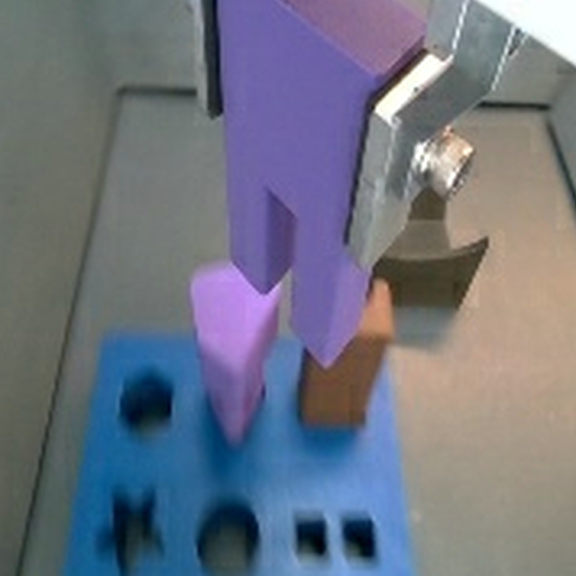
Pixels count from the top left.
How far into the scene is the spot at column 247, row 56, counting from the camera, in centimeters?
approx. 13.7 cm
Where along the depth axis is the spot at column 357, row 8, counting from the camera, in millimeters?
approx. 119 mm
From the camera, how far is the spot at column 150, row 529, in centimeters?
approx. 35.7 cm
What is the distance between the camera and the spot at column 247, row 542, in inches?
approx. 15.1 in
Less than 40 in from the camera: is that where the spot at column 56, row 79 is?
yes
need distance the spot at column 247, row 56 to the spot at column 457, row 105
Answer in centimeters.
approx. 6.0 cm
